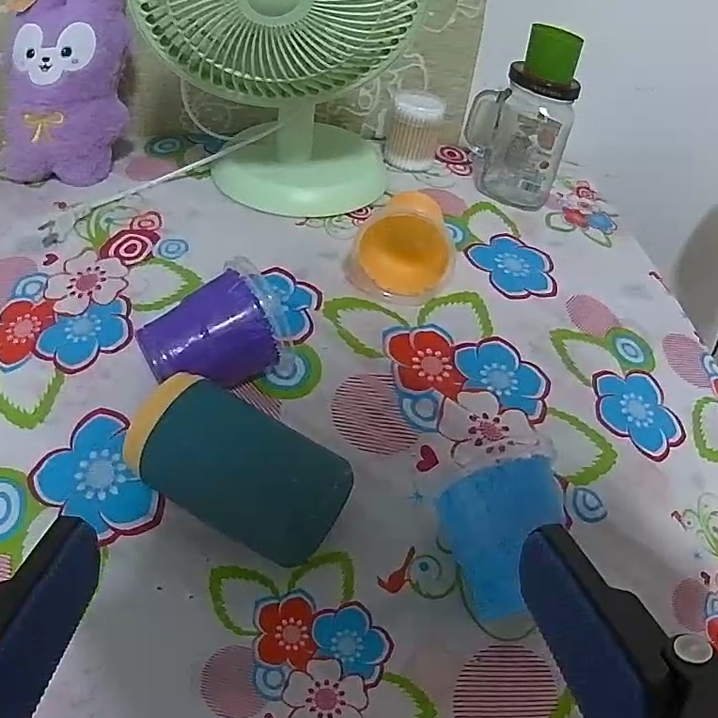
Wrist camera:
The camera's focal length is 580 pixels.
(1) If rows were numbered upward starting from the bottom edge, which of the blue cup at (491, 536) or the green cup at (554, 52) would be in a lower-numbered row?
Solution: the blue cup
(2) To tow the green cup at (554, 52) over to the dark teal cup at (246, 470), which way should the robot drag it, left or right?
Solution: left
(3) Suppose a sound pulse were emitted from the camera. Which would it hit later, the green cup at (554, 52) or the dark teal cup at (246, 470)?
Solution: the green cup
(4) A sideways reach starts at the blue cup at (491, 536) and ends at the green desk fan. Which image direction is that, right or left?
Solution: left
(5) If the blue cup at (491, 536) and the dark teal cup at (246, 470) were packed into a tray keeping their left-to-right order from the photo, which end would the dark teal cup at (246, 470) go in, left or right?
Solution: left
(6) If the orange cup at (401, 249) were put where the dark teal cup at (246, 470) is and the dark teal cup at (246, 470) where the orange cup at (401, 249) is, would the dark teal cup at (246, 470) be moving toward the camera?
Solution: no
